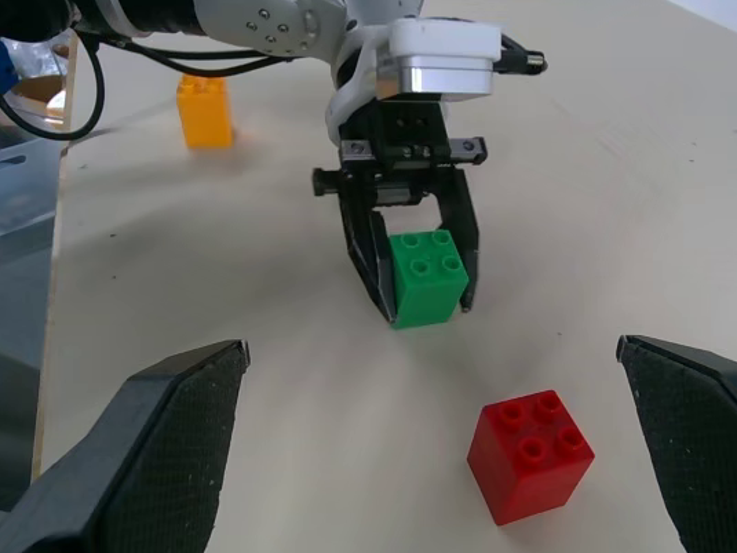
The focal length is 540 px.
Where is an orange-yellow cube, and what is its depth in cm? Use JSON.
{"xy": [203, 99], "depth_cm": 34.8}
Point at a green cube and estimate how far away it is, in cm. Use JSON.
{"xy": [429, 272], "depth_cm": 25.1}
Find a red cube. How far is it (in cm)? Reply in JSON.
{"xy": [531, 455], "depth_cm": 18.2}
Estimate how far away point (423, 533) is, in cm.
20.0
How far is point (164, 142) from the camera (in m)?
0.368
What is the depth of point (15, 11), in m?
0.261
